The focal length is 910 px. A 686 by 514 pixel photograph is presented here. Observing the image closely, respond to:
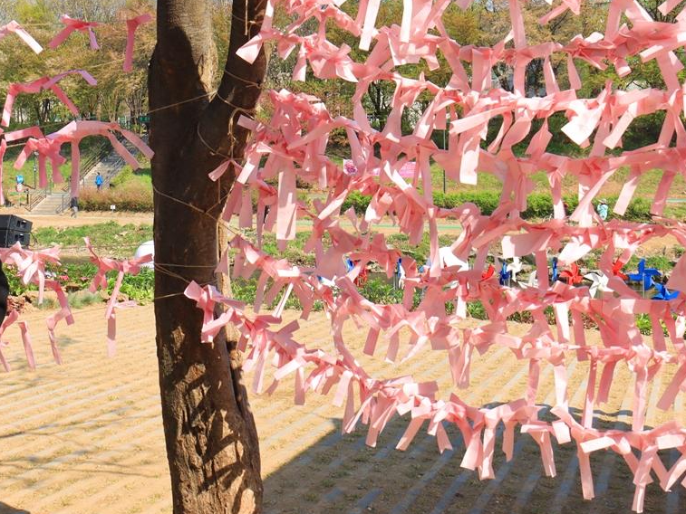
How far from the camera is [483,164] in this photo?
8.14 feet

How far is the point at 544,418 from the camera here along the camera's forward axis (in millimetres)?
6550

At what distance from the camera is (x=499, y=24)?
25.0m

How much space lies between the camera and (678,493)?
16.8ft

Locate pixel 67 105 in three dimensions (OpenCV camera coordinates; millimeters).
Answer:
(-963, -531, 3128)

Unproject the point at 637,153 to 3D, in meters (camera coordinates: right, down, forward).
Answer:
(0.74, -0.26, 2.35)

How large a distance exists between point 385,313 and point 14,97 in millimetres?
1709

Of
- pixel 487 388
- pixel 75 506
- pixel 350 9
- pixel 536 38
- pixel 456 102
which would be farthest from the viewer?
pixel 350 9

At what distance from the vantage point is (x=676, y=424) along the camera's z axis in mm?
2481

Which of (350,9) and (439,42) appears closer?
(439,42)

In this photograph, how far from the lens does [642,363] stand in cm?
247

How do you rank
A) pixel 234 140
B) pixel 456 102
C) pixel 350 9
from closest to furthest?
pixel 456 102 < pixel 234 140 < pixel 350 9

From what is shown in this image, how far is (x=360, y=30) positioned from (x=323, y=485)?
10.2 ft

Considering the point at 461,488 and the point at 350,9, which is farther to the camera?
the point at 350,9

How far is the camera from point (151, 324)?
9984mm

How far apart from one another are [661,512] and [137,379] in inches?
165

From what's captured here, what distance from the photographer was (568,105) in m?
2.28

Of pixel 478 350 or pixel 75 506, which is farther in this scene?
pixel 75 506

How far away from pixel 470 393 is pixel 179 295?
4.55 metres

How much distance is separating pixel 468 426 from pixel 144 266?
4.77 ft

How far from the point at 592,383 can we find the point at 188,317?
1.35 meters

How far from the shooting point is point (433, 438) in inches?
235

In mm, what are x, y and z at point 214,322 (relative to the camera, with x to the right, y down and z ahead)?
(-385, 196, 2716)
